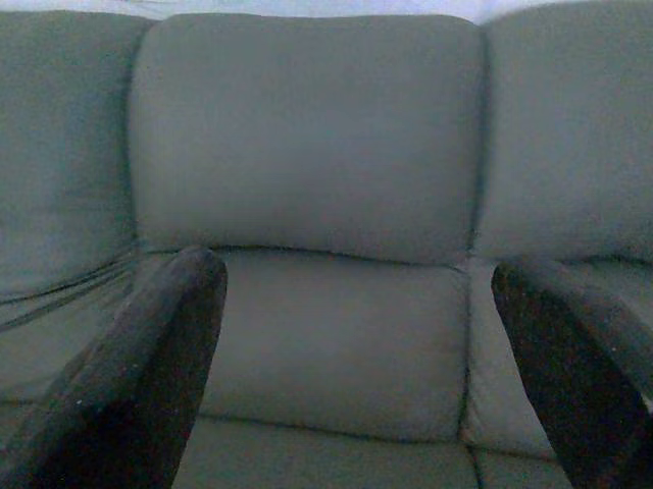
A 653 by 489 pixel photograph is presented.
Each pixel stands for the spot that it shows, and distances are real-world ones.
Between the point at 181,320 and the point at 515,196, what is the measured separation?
51.9 centimetres

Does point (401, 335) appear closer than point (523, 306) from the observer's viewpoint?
No

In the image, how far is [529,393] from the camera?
8.5 cm

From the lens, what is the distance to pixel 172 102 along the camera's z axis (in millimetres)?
543

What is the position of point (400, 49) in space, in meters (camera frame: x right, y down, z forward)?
(0.096, -0.249, 0.533)

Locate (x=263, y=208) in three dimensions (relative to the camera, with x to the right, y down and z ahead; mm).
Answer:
(-83, -42, 543)

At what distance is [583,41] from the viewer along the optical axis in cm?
51.6

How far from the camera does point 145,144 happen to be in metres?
0.556

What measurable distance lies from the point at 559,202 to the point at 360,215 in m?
0.245

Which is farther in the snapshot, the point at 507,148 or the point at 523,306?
the point at 507,148

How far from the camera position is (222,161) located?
20.98 inches

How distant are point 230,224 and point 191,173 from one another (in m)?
0.084

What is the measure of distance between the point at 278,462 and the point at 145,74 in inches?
21.23

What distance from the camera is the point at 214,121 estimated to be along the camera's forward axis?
531mm

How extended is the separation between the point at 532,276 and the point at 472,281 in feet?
1.647

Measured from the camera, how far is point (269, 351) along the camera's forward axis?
0.560m

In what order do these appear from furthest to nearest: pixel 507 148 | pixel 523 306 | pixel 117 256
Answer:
1. pixel 117 256
2. pixel 507 148
3. pixel 523 306

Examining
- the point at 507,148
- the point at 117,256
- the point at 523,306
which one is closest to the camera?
the point at 523,306

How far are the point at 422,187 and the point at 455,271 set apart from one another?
5.10 inches

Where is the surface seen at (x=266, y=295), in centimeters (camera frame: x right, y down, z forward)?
(-8.3, 7.6, 56.8)

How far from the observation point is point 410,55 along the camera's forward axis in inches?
20.87

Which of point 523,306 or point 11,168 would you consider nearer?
point 523,306

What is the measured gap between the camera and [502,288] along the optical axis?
0.097 metres
